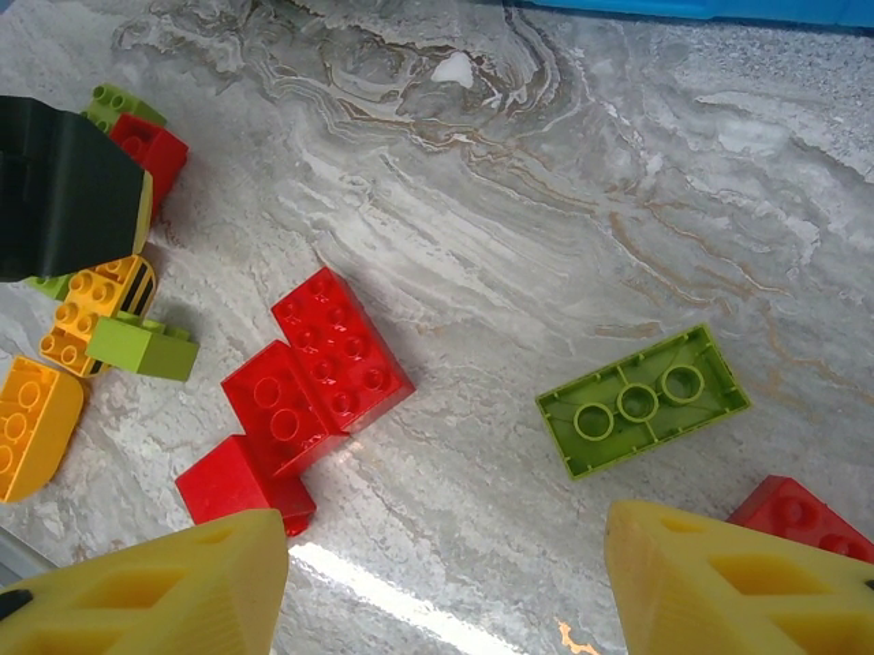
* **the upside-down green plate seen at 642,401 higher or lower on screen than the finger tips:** higher
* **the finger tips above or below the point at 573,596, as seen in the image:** above
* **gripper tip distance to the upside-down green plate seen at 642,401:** 11.3cm
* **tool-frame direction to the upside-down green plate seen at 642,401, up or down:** down
